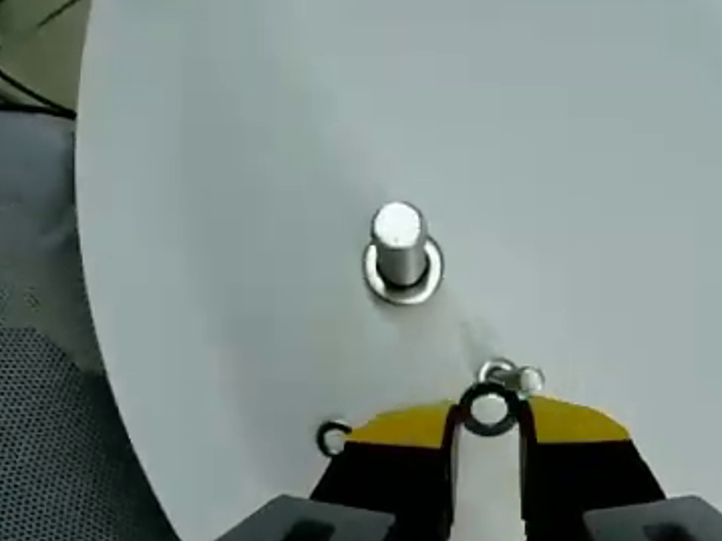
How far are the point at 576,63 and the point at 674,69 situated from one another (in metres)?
0.083

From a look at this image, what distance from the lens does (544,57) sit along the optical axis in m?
0.226

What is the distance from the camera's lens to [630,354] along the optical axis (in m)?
0.179

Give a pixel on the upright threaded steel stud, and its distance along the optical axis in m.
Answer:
[399,248], 0.140 m

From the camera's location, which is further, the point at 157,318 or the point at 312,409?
the point at 157,318

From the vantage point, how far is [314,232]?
8.41 inches

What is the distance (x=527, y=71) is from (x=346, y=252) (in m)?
0.154

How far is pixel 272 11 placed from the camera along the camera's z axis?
26.0 centimetres

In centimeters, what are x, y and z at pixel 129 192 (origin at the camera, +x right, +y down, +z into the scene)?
(-14.7, -4.1, 23.5)

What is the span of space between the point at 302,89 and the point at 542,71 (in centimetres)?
14.8

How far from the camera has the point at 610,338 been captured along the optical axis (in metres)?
0.182

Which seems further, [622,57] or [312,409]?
[622,57]

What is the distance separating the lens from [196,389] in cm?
20.2

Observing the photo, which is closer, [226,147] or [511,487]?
[511,487]

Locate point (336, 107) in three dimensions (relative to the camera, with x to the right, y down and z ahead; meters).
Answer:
(-0.017, -0.091, 0.231)

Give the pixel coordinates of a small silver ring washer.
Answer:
(495, 369)

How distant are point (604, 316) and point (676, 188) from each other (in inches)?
3.77

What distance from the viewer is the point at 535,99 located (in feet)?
0.717

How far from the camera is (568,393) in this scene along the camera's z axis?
0.179m
